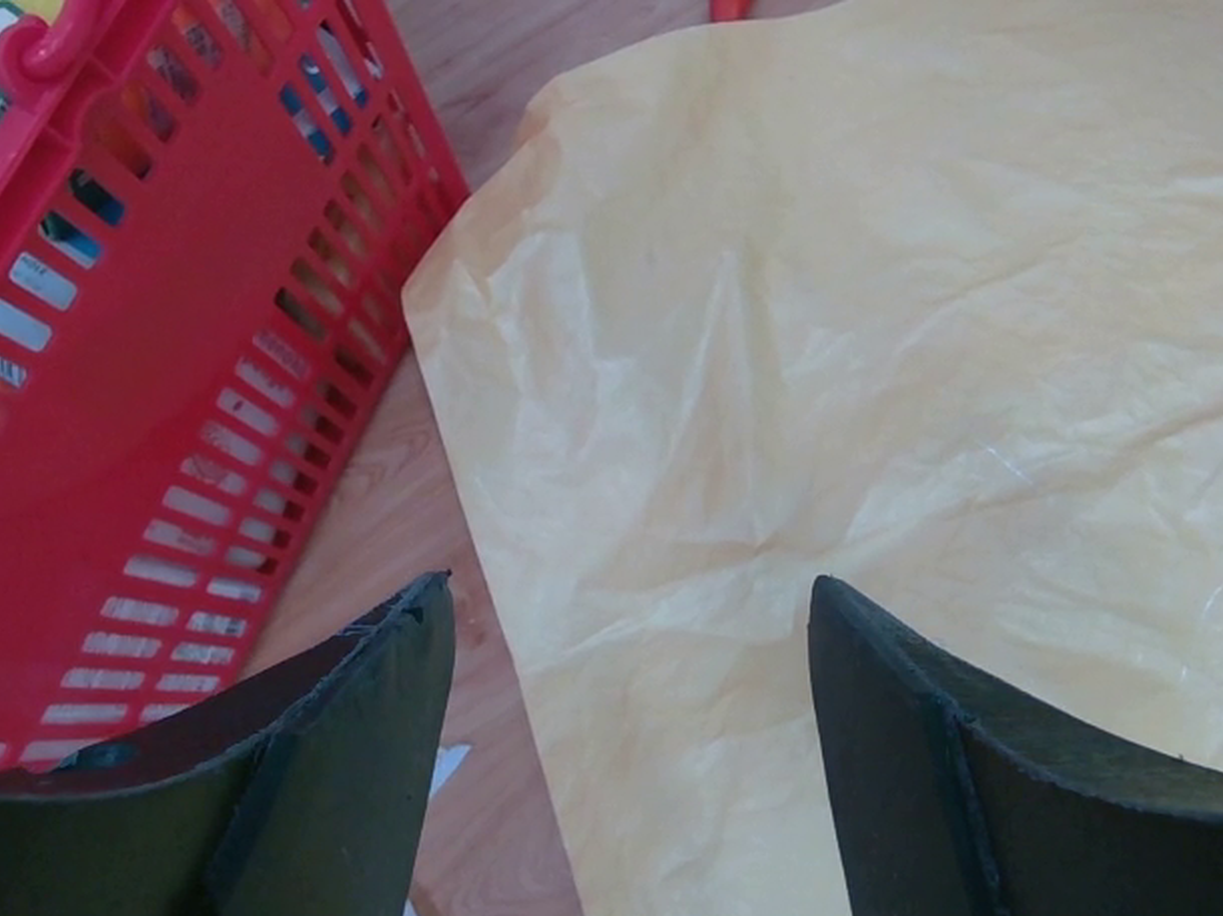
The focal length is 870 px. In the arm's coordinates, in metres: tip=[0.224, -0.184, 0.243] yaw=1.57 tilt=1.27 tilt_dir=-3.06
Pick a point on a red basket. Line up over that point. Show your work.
Red basket: at (57, 470)
Where the gripper would land: (780, 724)
Gap right in the image ≈ -0.219 m
Gap up in the image ≈ 0.071 m
Image right, in the arm's axes = (cos(yaw), sin(yaw)) = (cos(1.57), sin(1.57)) = (0.001, 1.000)
Image up, in the arm's axes = (-sin(yaw), cos(yaw)) = (-1.000, 0.001)
Move = gap right * image right + gap up * image up = -0.219 * (0.001, 1.000) + 0.071 * (-1.000, 0.001) = (-0.071, -0.219) m
New position = tip + move = (0.224, -0.184) + (-0.071, -0.219) = (0.153, -0.403) m
Length of the move = sqrt((-0.071)^2 + (-0.219)^2) = 0.230 m
Lined up already (within 0.02 m)? 0.230 >= 0.02, so no
